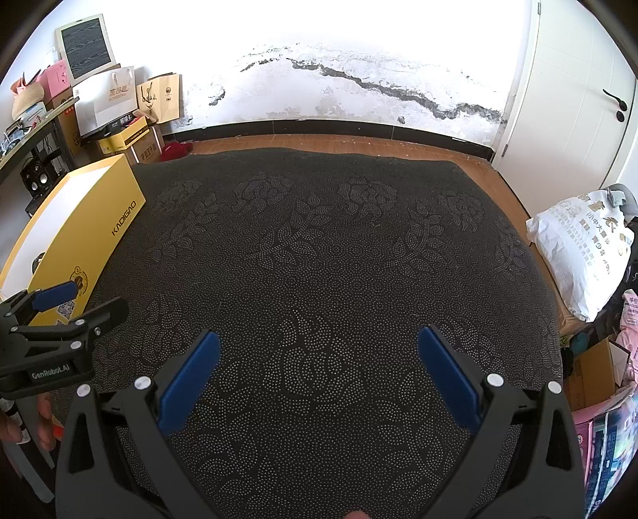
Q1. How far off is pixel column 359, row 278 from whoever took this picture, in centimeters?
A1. 26.7

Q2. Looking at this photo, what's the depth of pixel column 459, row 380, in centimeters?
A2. 6.8

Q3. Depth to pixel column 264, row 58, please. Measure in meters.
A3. 1.052

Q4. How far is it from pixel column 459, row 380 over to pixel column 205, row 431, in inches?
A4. 8.3

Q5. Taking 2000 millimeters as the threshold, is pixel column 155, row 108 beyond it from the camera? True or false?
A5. false

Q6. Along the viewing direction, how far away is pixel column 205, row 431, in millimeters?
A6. 162

